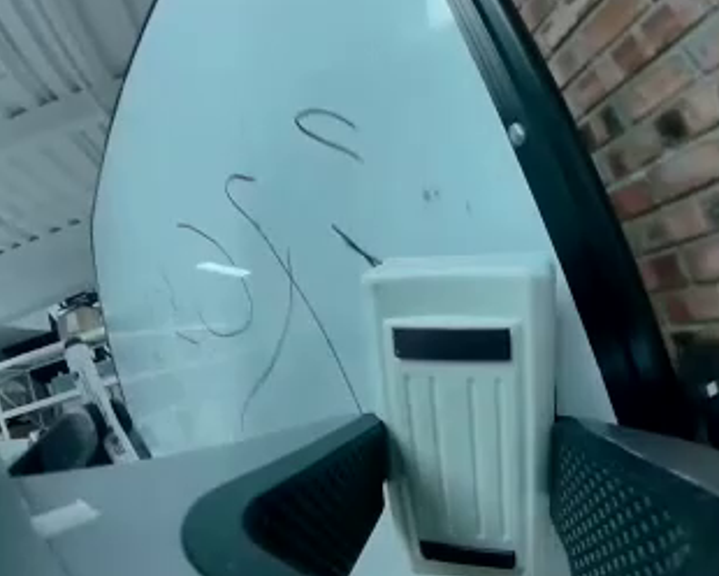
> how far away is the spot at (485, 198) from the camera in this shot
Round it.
11 centimetres
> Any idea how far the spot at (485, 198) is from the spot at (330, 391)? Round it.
13 centimetres
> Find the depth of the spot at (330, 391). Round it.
19 centimetres
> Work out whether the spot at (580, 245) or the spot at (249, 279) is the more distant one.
the spot at (249, 279)
